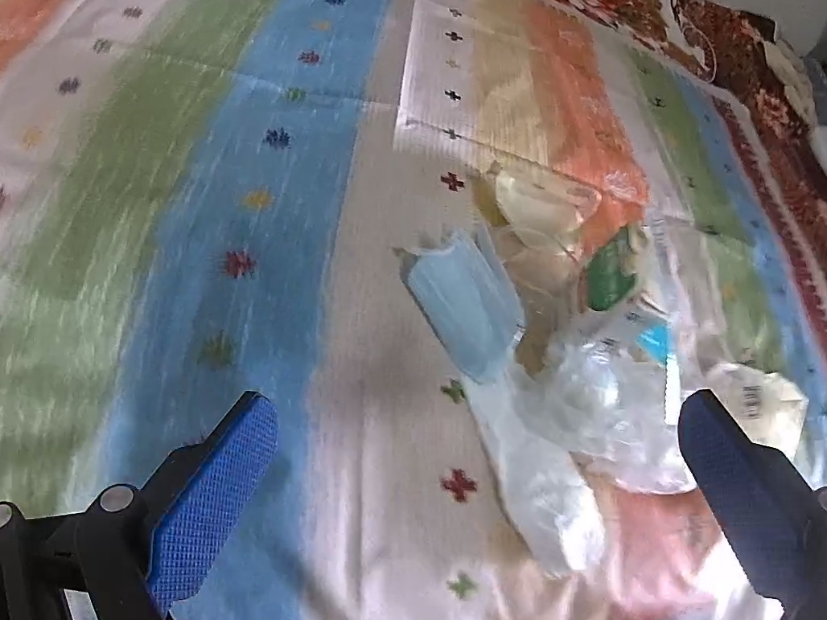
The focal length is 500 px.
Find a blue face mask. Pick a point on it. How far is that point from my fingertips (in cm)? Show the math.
Where the fingertips would meet: pixel (477, 390), depth ≈ 13.1 cm
Blue face mask: pixel (462, 305), depth ≈ 29.0 cm
Ahead = object depth - fingertip depth = 29.0 - 13.1 = 15.9 cm
Right of the fingertips ≈ -0.9 cm
Down from the fingertips ≈ -0.9 cm
Distance = √(ahead² + right² + down²) = √(15.9² + (-0.9)² + (-0.9)²) = 16.0 cm
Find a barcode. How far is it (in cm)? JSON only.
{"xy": [755, 403], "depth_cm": 35.4}
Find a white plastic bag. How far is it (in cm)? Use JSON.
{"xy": [542, 502], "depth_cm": 25.5}
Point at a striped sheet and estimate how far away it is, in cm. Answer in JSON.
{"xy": [165, 179], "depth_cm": 28.0}
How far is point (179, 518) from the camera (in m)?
0.066
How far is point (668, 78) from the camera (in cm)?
77.7
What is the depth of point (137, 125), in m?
0.287
